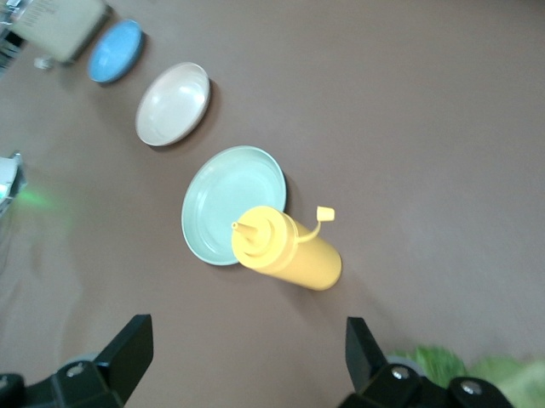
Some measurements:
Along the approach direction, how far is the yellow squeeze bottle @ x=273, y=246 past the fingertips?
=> 4.9 in in the pointing direction.
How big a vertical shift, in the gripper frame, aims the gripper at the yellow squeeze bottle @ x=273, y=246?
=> Moving 0.4 in up aligns it.
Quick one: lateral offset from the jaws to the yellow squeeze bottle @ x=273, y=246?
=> It comes to 0.4 in to the right.
